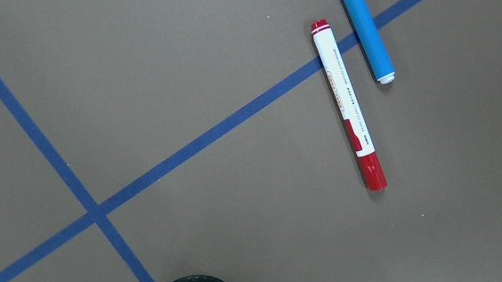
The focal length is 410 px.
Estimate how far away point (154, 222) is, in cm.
33.5
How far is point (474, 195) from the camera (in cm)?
35.7
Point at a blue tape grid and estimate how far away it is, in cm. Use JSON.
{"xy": [98, 212], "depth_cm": 33.1}
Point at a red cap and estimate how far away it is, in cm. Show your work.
Pixel: (368, 163)
Endpoints: (366, 155), (379, 190)
Size in the image = √((379 - 366)² + (190 - 155)²) = 37 px
Physical size ≈ 3.0 cm
Distance = focal length · physical size / size in the image = 410 · 3.0 / 37 = 33.2 cm
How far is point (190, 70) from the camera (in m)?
0.328
